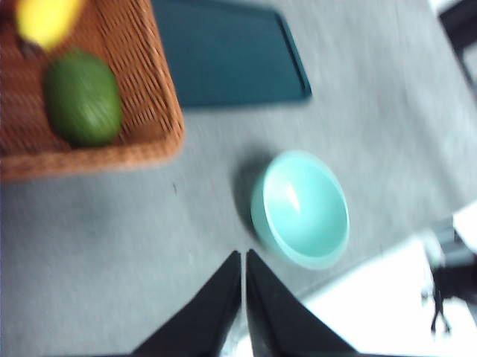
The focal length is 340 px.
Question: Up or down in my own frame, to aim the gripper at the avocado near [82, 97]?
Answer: up

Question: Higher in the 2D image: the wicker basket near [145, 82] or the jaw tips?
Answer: the wicker basket near [145, 82]

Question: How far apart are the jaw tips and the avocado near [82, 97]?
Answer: 21 centimetres

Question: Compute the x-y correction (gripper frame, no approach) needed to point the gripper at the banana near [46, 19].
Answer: left: 16 centimetres; up: 10 centimetres

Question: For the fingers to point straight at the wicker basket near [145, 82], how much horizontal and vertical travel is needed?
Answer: left: 9 centimetres; up: 5 centimetres

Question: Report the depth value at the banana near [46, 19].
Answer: 27 centimetres

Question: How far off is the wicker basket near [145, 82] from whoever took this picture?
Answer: 31 centimetres

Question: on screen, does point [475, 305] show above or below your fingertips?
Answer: below

